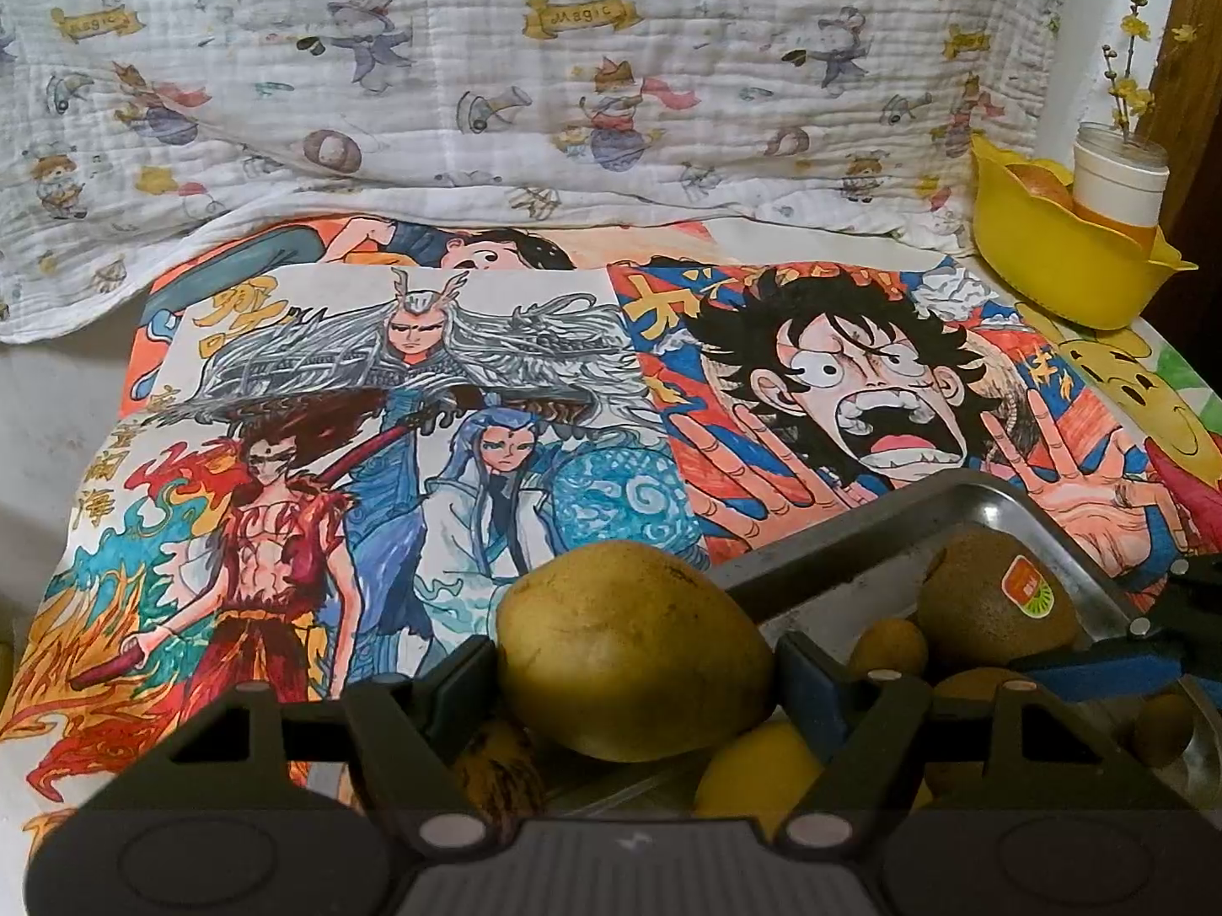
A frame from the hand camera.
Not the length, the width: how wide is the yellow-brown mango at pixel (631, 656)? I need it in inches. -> about 2.5 in
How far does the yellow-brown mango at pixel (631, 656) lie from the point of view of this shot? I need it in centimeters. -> about 13.0 cm
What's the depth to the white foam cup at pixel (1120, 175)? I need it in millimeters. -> about 311 mm
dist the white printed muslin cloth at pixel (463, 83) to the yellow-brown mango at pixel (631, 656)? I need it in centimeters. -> about 35.0 cm
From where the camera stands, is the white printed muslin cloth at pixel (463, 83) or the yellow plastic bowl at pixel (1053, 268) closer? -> the white printed muslin cloth
